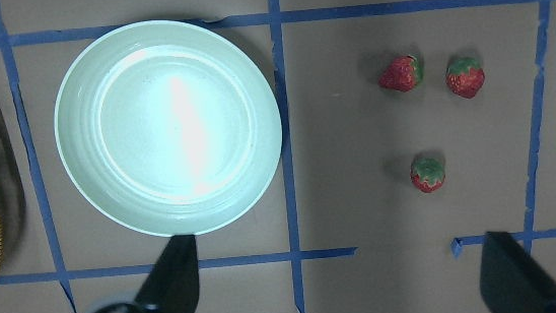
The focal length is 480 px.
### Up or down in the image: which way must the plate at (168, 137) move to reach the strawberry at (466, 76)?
up

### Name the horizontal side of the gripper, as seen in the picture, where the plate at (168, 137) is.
left

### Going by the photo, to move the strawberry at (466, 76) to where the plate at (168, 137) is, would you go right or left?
left

